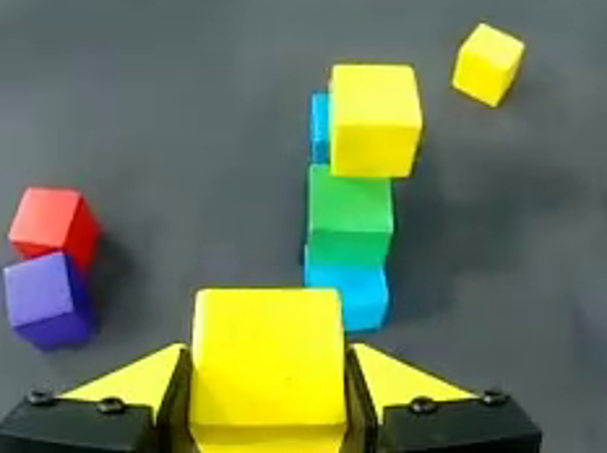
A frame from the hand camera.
To pick up the yellow cube at pixel 371,95, how wide is it across?
=> Something like 3.0 centimetres.
What distance is the blue cube at pixel 360,287 from the camera at?
=> Maybe 21.0 centimetres.
Depth of the top red cube at pixel 53,222 from the viewer?
=> It's 23.1 centimetres away.
Let me know the depth of the purple cube at pixel 48,300.
=> About 20.7 centimetres.
